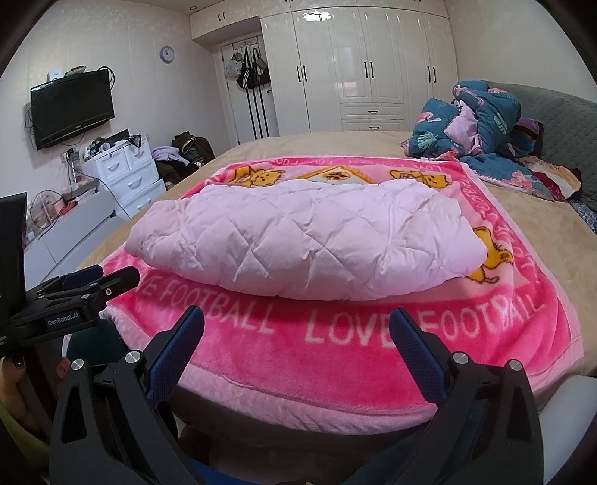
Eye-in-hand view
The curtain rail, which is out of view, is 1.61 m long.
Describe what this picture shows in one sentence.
A gripper is held in front of a bed where a pale pink quilted item lies on a bright pink blanket, with white wardrobes, drawers and a wall-mounted TV in the room behind.
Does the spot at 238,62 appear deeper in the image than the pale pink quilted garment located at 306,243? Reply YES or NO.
YES.
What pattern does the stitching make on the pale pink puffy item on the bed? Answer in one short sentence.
The stitching makes a diamond-shaped quilted pattern.
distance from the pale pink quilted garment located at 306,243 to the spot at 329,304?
9.5 cm.
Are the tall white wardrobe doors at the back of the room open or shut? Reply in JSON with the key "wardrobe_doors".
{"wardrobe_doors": "shut"}
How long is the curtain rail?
1.61 m
